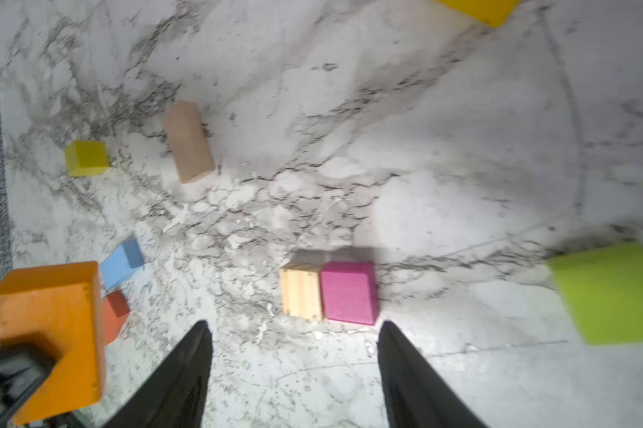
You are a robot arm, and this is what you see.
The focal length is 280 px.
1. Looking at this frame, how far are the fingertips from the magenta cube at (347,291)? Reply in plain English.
7.3 cm in a straight line.
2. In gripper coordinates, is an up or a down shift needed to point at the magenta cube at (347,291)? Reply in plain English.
Move the gripper down.
